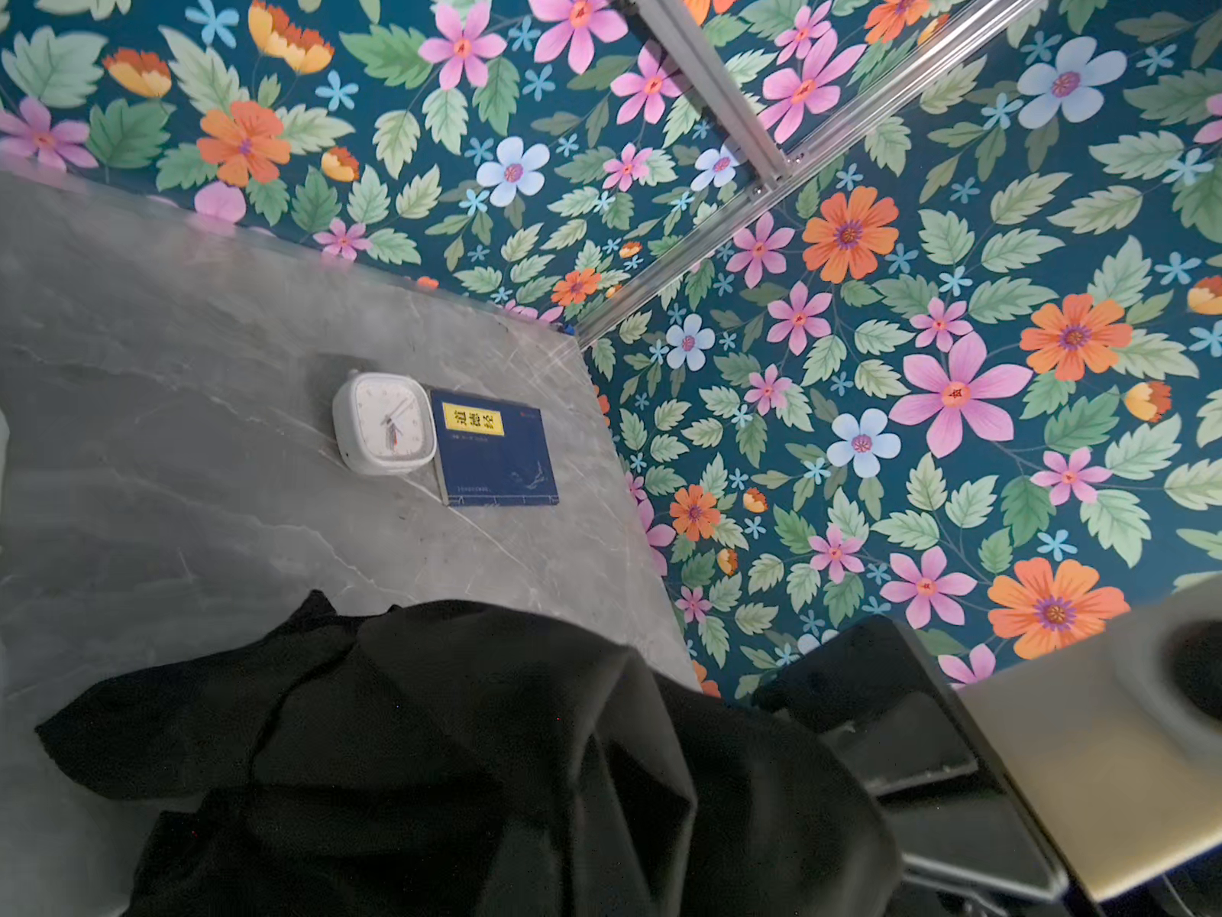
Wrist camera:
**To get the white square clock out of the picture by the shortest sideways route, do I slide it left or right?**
left

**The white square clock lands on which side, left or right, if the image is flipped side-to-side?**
right

